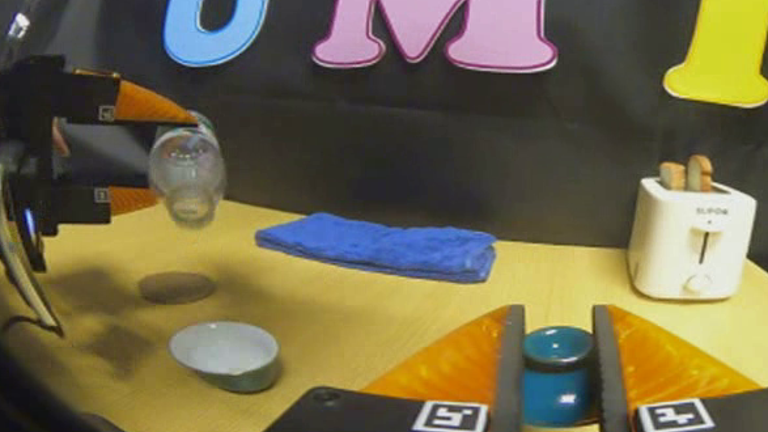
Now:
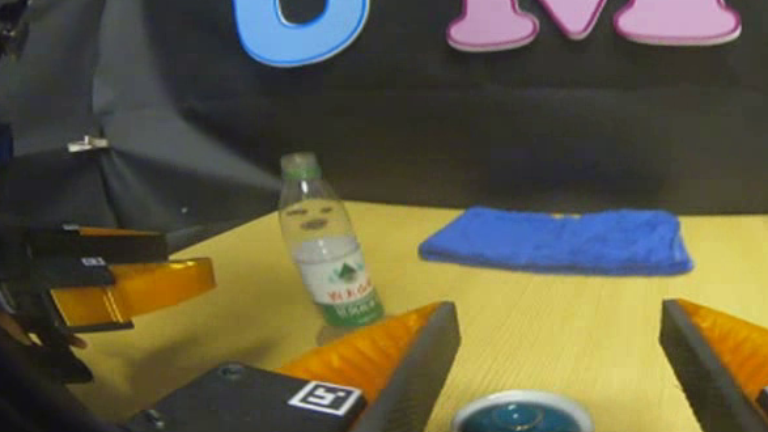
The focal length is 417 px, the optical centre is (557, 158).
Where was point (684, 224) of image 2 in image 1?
[503, 245]
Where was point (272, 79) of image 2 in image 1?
[178, 76]
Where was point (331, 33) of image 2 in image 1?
[230, 41]
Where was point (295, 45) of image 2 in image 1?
[201, 48]
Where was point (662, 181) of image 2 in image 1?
[484, 203]
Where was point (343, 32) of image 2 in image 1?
[238, 41]
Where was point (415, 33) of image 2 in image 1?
[292, 48]
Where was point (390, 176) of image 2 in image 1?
[255, 175]
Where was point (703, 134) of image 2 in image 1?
[520, 158]
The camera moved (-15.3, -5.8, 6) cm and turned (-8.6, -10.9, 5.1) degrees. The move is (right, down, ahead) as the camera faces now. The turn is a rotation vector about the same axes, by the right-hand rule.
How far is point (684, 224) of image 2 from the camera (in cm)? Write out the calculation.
Same point in image 1: (503, 245)
Lens distortion: too large to triangulate
Estimated depth ≈ 63.0 cm
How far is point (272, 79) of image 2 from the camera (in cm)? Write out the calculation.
Same point in image 1: (178, 76)
Lens distortion: too large to triangulate
Estimated depth ≈ 62.2 cm
